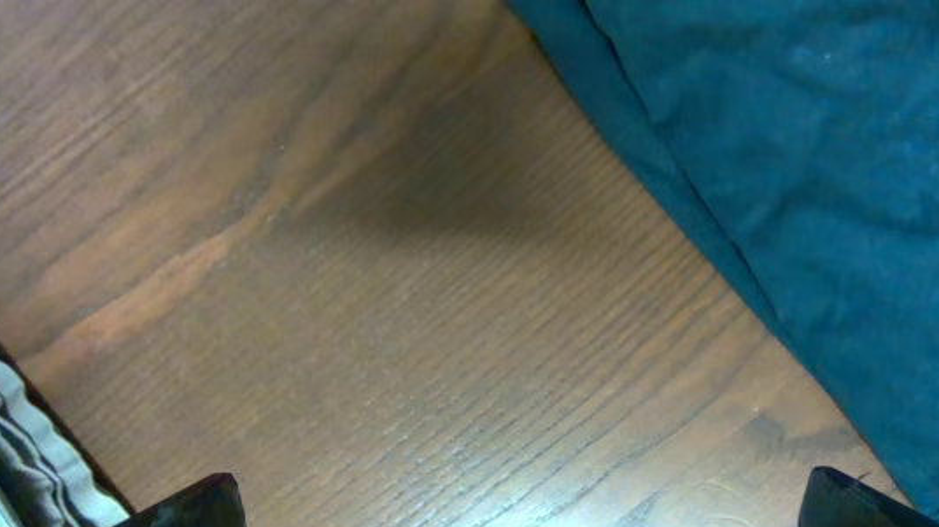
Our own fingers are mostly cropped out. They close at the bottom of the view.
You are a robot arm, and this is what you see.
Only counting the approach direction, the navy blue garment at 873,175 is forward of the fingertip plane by 6 inches.
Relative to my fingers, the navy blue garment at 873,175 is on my right.
